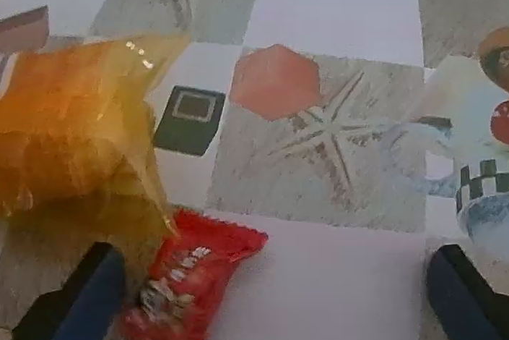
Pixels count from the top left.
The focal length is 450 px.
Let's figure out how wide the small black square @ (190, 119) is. 2.0 centimeters
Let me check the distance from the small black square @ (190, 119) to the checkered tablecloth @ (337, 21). 6.7 centimeters
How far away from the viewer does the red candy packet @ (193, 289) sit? 10.9 centimeters
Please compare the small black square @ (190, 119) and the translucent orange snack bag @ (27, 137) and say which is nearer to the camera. the translucent orange snack bag
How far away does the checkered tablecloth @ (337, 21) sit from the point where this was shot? 16.6 centimeters
